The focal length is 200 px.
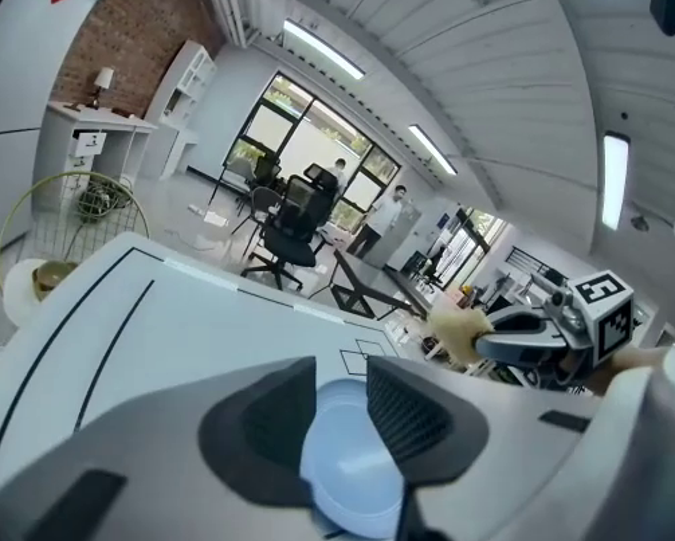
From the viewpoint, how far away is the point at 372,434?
0.971 feet

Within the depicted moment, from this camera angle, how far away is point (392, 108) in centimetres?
292.2

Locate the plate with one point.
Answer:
(352, 462)

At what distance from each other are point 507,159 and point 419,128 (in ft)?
4.51

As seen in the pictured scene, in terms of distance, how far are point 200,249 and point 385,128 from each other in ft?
14.08

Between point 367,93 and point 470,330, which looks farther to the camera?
point 367,93

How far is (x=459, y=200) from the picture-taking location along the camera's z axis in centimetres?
415.0

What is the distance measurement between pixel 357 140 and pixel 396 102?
1.47 m

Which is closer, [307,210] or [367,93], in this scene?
[307,210]

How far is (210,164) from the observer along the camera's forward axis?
10.602 ft

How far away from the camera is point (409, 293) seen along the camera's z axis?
13.972 feet

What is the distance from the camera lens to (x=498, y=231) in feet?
14.55

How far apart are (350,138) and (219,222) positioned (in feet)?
11.13

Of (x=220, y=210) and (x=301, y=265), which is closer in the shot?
(x=301, y=265)

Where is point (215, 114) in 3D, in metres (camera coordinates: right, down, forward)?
(-2.253, -2.831, 2.799)

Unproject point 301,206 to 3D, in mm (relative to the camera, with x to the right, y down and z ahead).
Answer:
(-361, -640, 1938)

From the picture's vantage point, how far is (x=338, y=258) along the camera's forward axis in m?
1.77

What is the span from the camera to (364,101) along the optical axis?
3.23 meters
